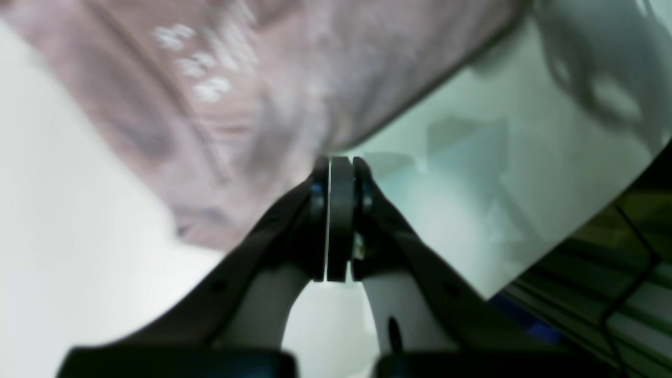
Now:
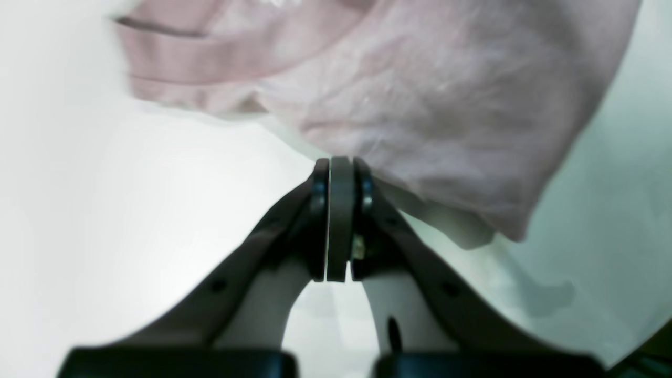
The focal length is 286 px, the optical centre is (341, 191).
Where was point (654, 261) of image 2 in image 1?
[559, 135]
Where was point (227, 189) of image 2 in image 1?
[14, 177]
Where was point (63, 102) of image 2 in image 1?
out of view
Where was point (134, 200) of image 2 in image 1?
out of view
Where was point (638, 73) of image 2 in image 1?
out of view
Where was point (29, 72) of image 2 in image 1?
out of view
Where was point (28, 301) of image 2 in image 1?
out of view
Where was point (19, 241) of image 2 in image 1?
out of view
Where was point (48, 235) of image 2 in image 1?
out of view
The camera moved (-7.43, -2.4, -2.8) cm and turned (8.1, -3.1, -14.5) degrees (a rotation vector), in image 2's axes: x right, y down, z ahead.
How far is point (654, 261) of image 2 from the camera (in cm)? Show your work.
In image 1: (559, 135)
Lens distortion: too large to triangulate
Estimated depth ~ 19.3 cm
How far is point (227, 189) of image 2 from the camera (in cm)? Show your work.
In image 1: (14, 177)
Lens distortion: too large to triangulate
Estimated depth ~ 16.9 cm
